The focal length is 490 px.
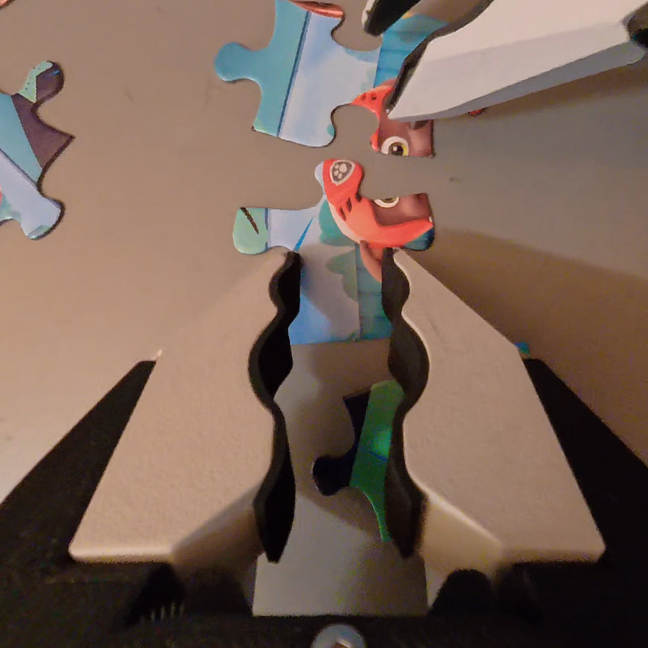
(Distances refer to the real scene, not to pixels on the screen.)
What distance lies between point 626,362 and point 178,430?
130mm

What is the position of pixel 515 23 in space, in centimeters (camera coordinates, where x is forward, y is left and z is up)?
(9.6, -3.9, 6.0)

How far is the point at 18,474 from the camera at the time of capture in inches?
6.08

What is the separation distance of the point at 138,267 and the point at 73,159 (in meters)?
0.04

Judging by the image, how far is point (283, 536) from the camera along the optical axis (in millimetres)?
115

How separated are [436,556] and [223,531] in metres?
0.03

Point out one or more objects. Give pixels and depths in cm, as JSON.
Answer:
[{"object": "orange cap", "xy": [351, 223], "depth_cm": 15.3}]

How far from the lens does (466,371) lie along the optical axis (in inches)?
3.62

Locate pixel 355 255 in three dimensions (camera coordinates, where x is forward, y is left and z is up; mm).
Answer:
(152, -10, 21)

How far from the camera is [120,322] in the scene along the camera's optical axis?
0.15 metres

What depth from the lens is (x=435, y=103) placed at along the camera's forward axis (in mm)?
123

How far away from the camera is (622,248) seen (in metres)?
0.15

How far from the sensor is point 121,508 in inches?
2.78

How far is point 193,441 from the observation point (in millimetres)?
81
